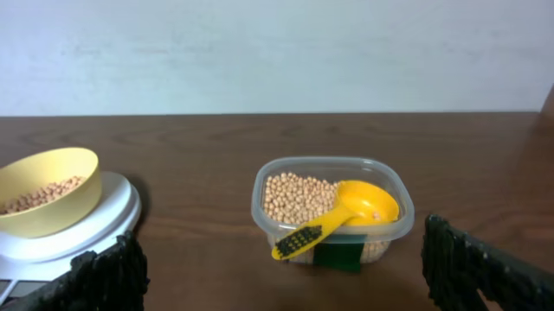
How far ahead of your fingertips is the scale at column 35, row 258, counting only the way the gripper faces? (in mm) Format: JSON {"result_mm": 140}
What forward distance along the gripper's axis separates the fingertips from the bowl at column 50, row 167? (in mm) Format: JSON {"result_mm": 234}
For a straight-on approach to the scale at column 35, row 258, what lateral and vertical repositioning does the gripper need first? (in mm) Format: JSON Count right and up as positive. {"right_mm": -244, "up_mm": -144}
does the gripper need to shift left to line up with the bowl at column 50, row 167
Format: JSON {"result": true}
